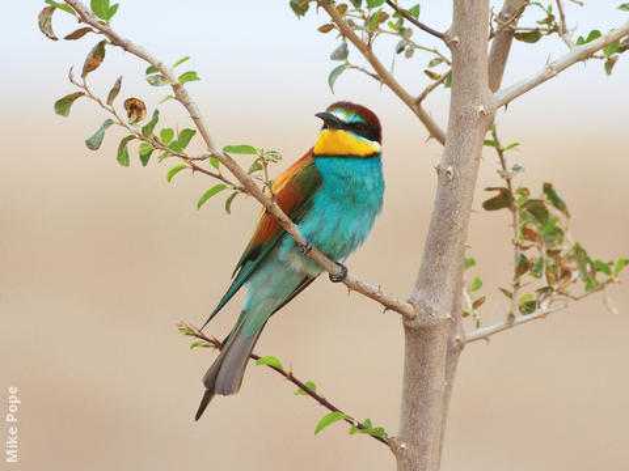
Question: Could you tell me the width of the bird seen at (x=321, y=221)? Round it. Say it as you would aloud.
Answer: seven centimetres

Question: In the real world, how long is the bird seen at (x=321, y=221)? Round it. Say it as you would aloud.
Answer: twenty-five centimetres

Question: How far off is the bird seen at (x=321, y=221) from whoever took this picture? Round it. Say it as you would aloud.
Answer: eighty-two centimetres

